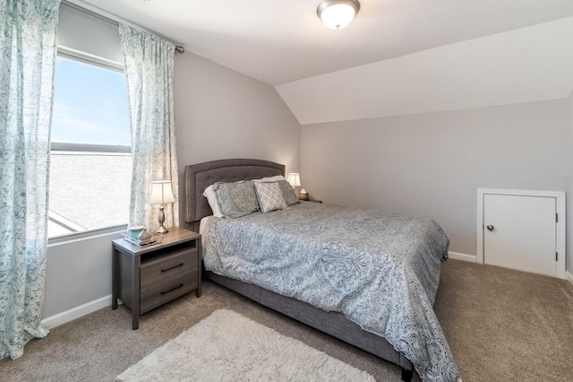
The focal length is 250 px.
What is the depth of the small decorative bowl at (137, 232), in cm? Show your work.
Edge pixels: (128, 229), (144, 229)
Physical size: about 14.4 cm
Size in the image = 144 - 128 = 16 px
Distance from the camera = focal length * physical size / size in the image = 250 * 14.4 / 16 = 225.0 cm
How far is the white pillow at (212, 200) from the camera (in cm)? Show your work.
Edge pixels: (210, 184), (218, 217)
Physical size: about 36.8 cm
Size in the image = sqrt((218 - 210)^2 + (217 - 184)^2) = 34 px
Distance from the camera = focal length * physical size / size in the image = 250 * 36.8 / 34 = 270.6 cm
